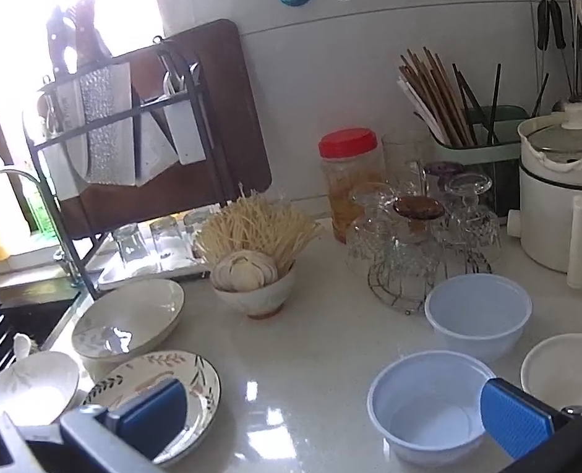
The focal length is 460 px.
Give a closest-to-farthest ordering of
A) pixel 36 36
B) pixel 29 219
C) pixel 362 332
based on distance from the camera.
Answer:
pixel 362 332 < pixel 36 36 < pixel 29 219

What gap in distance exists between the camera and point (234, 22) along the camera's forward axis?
2.271ft

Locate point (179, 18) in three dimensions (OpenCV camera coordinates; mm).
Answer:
(-195, -371, 700)

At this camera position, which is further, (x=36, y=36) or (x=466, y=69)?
(x=36, y=36)

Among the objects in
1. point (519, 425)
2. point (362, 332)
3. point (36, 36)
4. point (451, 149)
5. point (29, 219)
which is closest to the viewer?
point (519, 425)

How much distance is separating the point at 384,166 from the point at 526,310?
348 mm

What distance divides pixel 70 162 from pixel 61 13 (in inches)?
9.23

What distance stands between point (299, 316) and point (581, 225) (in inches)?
14.62

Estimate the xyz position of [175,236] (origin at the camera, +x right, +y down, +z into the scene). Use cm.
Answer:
(-20.0, -0.2, 77.7)

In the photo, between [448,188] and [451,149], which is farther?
[451,149]

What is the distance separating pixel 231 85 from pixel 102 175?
0.807ft

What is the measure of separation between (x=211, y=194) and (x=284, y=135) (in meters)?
0.162

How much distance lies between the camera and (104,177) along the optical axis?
0.674 metres

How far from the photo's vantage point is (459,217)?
1.775 ft

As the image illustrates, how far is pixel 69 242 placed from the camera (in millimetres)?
706

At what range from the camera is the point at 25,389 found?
1.827ft

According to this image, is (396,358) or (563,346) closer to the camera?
(563,346)

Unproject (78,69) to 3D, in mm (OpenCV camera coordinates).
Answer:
(-315, -248, 589)

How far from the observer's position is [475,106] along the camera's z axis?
2.152 feet

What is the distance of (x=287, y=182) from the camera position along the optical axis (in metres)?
0.812

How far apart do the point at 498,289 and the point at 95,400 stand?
499mm

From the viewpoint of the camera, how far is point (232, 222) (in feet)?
2.032

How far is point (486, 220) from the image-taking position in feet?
1.782
